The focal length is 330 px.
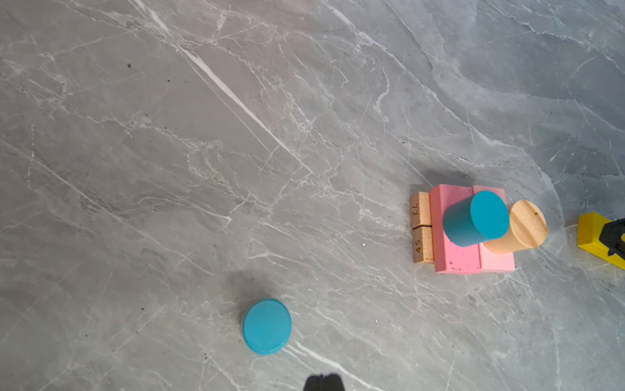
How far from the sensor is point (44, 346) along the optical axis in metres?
0.19

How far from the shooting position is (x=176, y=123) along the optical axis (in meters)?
0.24

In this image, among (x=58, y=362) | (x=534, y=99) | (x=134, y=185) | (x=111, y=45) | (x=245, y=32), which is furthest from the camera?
(x=534, y=99)

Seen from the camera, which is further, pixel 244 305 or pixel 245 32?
pixel 245 32

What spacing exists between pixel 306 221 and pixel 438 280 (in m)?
0.11

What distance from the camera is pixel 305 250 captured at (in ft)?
0.78

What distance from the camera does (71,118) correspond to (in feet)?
0.75

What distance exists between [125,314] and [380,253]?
0.569 ft

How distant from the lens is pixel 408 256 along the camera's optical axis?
254 millimetres

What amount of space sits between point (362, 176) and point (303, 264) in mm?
82

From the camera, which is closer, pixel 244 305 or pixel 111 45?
pixel 244 305

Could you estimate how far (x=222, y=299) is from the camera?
21.7 cm

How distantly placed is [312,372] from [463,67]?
11.46 inches

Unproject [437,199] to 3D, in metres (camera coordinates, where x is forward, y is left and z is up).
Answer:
(0.245, -0.094, -0.003)

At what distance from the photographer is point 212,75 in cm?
26.0

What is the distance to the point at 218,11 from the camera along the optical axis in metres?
0.28

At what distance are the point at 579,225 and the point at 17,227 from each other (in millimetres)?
435

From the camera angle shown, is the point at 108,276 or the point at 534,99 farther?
the point at 534,99

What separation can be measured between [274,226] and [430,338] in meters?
0.14

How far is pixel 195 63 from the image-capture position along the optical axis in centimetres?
26.0

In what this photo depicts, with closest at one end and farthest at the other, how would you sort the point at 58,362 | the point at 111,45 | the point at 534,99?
the point at 58,362 < the point at 111,45 < the point at 534,99

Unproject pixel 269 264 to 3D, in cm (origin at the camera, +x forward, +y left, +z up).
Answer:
(23.0, 2.9, -4.5)

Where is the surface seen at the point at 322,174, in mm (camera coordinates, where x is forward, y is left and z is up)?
(257, -8, 15)
